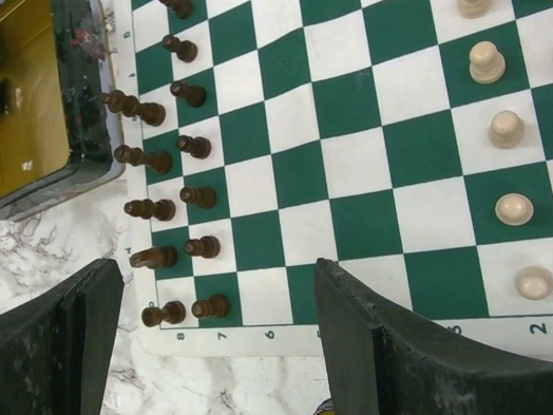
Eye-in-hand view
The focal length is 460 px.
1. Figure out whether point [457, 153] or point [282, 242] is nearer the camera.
That's point [457, 153].
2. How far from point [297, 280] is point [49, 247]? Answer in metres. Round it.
0.25 m or so.
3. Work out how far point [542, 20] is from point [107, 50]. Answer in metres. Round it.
They're about 0.32 m apart.
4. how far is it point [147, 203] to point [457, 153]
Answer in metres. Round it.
They're about 0.20 m apart.
